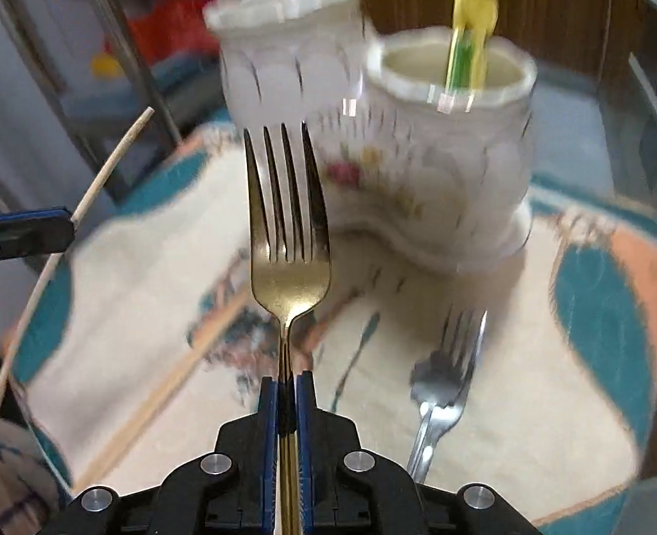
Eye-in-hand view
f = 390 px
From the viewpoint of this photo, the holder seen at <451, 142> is 15.7 centimetres away.
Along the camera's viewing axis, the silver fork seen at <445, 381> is 18.8 centimetres out.
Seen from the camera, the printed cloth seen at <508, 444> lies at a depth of 16.1 centimetres.
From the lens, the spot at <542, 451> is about 15.5 centimetres away.
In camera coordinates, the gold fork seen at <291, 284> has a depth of 14.3 centimetres.
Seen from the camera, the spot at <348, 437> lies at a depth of 8.8 centimetres.
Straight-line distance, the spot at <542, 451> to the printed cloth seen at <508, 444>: 2.0 centimetres.
